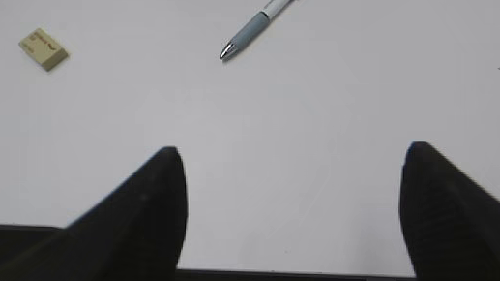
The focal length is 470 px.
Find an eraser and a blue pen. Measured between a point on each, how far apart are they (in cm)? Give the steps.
Eraser: at (44, 47), depth ≈ 37.7 cm
Blue pen: at (277, 4), depth ≈ 39.8 cm
Offset across the image ≈ 18.6 cm
Depth offset = 39.8 - 37.7 = 2.1 cm
Total distance = √(offset across the image² + depth offset²) = √(18.6² + 2.1²) = 18.7 cm
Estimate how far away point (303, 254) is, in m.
0.309
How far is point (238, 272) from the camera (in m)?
0.306
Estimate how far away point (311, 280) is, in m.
0.307
